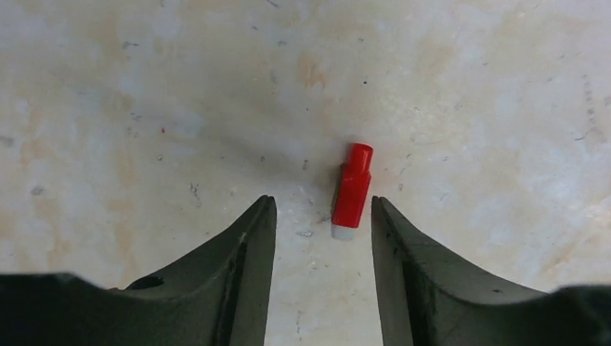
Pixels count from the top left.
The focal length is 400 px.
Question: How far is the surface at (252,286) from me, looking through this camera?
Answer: Looks like 10 cm.

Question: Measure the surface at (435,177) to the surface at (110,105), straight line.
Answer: 14 cm or so.

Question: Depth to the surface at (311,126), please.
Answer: It's about 17 cm away.

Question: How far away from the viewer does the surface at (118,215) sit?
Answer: Roughly 18 cm.

